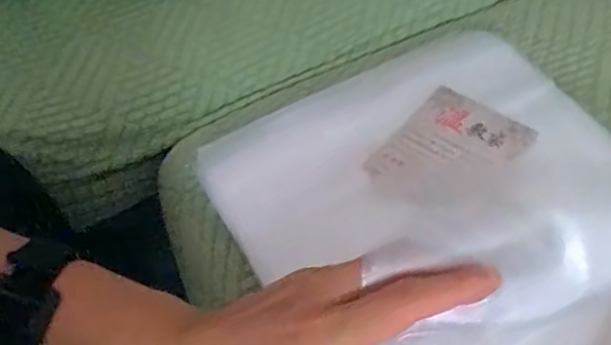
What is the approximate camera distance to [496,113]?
0.425 metres

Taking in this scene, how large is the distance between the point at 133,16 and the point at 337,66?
181mm

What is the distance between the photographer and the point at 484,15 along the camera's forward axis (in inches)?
20.91

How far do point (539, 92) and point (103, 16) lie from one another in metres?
0.365

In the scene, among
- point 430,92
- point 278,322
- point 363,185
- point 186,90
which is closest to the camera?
point 278,322

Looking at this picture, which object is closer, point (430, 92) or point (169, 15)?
point (430, 92)

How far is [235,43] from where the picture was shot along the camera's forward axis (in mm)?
500

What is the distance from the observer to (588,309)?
308 millimetres

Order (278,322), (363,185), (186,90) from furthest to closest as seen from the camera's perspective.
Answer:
(186,90)
(363,185)
(278,322)

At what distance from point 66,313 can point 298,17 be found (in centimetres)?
31.3

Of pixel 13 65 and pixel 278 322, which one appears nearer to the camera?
pixel 278 322

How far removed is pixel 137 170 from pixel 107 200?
0.045 metres

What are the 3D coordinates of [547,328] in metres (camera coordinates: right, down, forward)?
(0.124, 0.080, 0.306)

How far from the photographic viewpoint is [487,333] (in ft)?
1.012

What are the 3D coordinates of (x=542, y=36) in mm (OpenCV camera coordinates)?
(196, -112, 493)

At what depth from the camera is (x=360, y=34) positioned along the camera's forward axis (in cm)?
51.9

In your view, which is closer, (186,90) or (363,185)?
(363,185)

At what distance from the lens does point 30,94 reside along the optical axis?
0.478 m

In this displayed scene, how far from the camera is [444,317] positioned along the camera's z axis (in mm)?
309

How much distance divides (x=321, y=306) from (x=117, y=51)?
1.031ft

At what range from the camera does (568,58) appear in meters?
0.473

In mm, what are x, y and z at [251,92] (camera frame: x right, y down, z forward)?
(-45, -67, 502)

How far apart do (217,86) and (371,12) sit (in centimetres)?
15.1
